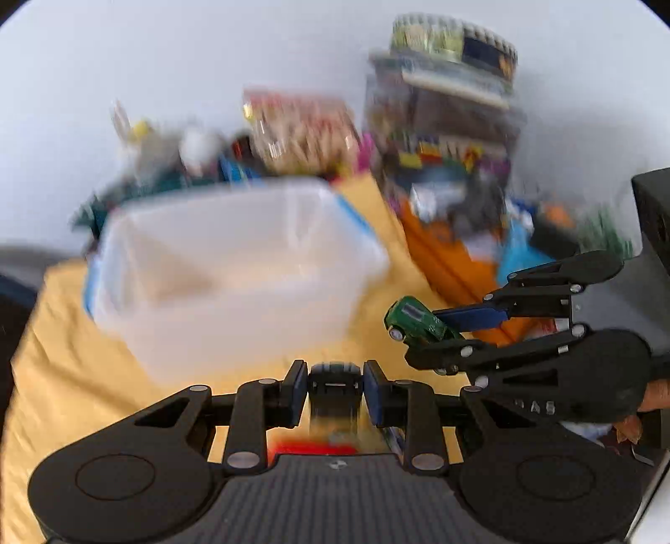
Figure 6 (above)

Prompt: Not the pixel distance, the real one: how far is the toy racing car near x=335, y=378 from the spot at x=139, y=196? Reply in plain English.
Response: They're about 57 centimeters apart.

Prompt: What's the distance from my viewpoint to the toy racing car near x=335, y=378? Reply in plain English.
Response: The camera is 14 centimeters from the toy racing car near x=335, y=378.

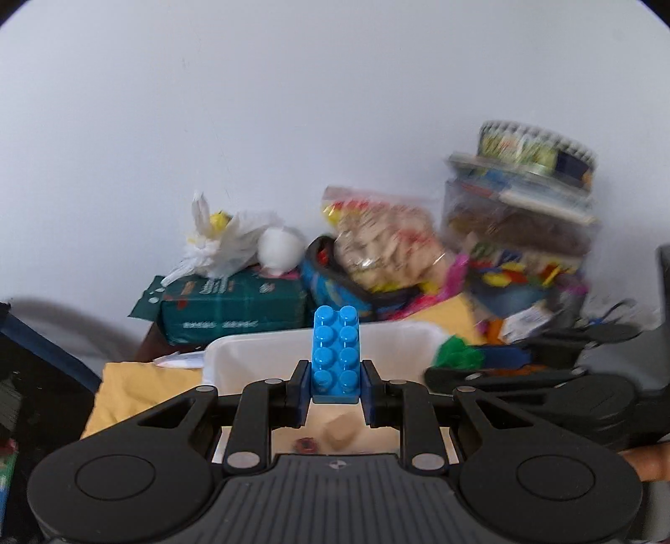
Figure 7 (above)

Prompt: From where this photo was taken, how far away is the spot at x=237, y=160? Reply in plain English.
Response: It's about 58 centimeters away.

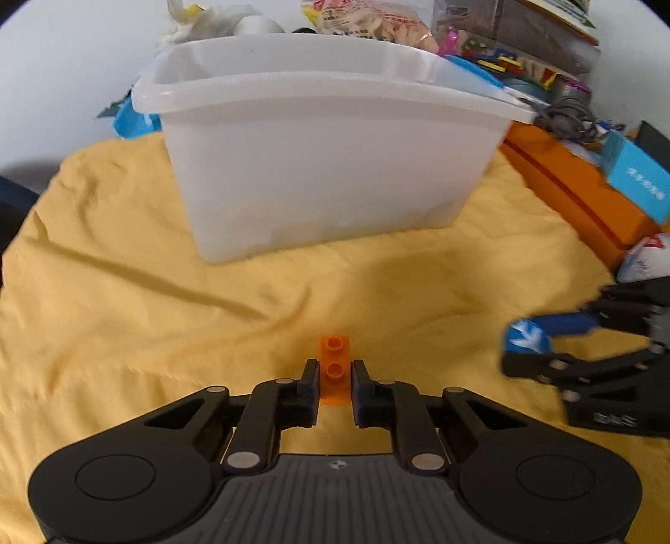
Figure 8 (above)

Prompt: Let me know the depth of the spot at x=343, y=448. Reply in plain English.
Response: It's about 15 centimeters away.

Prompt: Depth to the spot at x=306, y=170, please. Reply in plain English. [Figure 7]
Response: Looks like 63 centimeters.

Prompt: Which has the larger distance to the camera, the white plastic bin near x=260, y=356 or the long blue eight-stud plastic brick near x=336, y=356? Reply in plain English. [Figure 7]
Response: That's the white plastic bin.

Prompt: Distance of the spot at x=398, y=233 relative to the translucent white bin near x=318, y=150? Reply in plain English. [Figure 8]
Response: I'd say 12 centimeters.

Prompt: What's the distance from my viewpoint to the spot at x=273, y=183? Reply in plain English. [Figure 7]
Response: About 63 centimeters.

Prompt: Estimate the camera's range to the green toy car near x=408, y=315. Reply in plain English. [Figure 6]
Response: 21 centimeters or so.

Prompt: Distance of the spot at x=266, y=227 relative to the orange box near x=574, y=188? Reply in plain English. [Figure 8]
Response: About 39 centimeters.

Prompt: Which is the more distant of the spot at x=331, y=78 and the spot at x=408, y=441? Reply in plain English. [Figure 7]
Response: Probably the spot at x=331, y=78.

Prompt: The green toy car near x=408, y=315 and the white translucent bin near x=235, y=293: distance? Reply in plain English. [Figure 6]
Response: They're about 13 centimeters apart.

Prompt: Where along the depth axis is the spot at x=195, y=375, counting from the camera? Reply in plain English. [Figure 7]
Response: Close to 41 centimeters.

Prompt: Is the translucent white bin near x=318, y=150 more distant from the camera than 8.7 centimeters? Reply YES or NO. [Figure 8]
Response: YES.

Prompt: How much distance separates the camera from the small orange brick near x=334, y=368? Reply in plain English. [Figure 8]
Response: Around 14 centimeters.

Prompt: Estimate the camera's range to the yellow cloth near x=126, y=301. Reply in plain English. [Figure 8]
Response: The yellow cloth near x=126, y=301 sits about 17 centimeters away.

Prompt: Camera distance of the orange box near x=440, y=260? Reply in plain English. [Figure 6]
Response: I'd say 49 centimeters.

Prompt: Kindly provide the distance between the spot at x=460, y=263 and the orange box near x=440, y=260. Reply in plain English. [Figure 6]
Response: That's roughly 5 centimeters.

